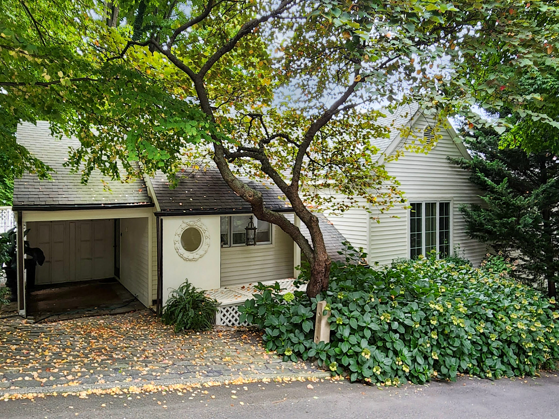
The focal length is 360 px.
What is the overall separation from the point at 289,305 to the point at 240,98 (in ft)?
15.2

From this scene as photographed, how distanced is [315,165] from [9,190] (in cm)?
1839

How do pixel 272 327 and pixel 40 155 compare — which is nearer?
pixel 272 327

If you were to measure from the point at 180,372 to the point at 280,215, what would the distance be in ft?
10.7

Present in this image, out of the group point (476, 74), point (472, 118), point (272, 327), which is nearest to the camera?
point (472, 118)

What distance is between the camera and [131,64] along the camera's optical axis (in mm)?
7312

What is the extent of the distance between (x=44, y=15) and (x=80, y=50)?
4.24 feet

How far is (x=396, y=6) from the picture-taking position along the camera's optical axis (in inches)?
178

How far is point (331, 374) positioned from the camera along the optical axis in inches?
210

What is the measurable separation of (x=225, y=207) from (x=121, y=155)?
261 centimetres

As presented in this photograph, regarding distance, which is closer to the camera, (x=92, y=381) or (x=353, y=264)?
(x=92, y=381)

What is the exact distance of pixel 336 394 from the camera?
4.66m

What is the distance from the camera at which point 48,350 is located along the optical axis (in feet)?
18.7

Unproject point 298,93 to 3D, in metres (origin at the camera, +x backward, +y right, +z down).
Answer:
(-8.16, 0.42, -2.61)

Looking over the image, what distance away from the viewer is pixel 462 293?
6932mm

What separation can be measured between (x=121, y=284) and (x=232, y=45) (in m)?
8.15

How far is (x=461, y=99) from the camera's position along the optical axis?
521 centimetres

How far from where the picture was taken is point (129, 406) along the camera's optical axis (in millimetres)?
3901

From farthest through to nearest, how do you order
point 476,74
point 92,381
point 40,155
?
point 40,155 > point 476,74 > point 92,381

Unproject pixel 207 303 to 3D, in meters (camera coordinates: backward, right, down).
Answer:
(-7.73, -1.54, 1.99)

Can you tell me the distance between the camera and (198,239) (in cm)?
915

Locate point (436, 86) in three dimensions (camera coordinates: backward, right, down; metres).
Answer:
(-5.56, 2.41, -1.89)

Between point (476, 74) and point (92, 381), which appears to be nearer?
point (92, 381)
